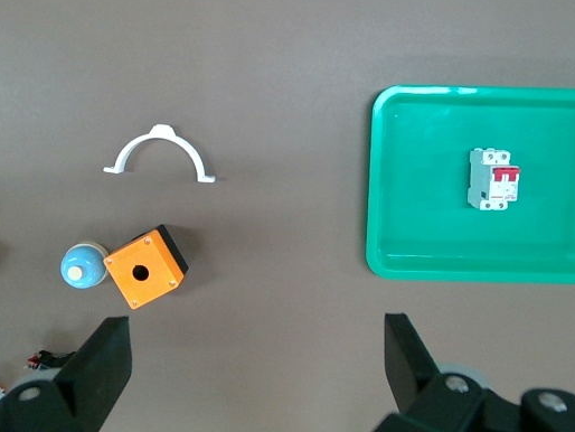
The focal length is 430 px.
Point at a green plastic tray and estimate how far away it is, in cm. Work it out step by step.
Pixel: (563, 134)
Endpoints: (493, 281), (497, 88)
Size in the image = sqrt((497 - 493)^2 + (281 - 88)^2) = 193 px
Actual size: about 26.2 cm
Distance = focal length * actual size / size in the image = 430 * 26.2 / 193 = 58.4 cm
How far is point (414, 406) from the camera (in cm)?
9.7
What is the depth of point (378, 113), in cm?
56.7
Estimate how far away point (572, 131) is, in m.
0.592
